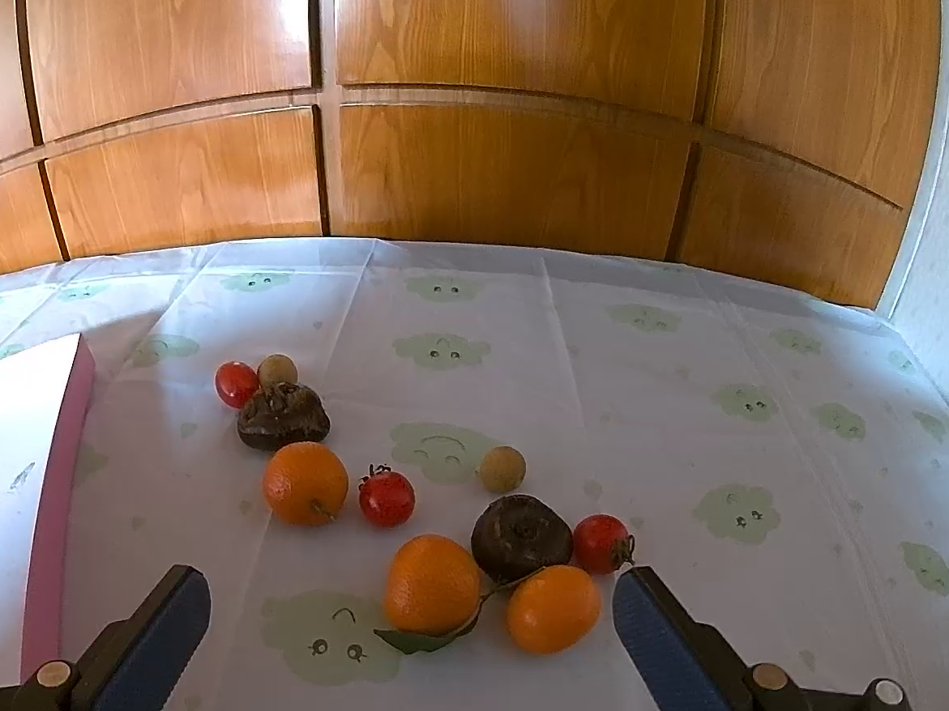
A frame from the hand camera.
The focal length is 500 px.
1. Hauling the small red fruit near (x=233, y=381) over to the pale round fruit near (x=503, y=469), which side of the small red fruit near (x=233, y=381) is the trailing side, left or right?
left
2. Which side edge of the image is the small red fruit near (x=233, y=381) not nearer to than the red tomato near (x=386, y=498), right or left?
right
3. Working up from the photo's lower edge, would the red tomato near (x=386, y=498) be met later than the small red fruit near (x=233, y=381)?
no
